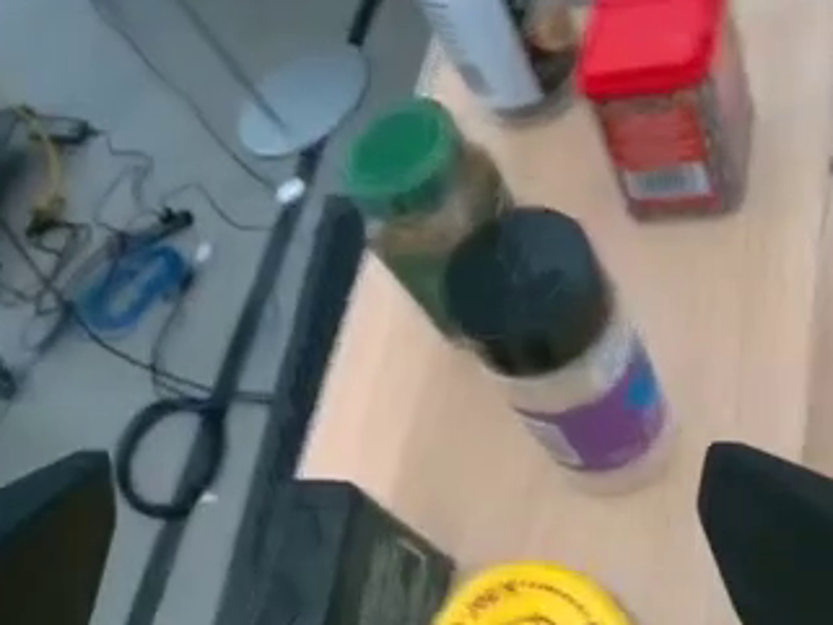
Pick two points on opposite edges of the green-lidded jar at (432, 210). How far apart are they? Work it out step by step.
True size ≈ 5.2 cm
Endpoints: (380, 255), (491, 161)
Size in pixels = √((491 - 380)² + (255 - 161)²) = 145 px
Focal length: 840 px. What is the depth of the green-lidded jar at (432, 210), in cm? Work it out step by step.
Distance from the camera = focal length · true size / size in pixels = 840 · 5.2 / 145 = 30.1 cm
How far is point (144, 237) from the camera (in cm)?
225.7
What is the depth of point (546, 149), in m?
0.399
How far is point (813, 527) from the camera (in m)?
0.081
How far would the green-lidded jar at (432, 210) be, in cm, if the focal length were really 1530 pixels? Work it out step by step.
Distance from the camera = focal length · true size / size in pixels = 1530 · 5.2 / 145 = 54.9 cm
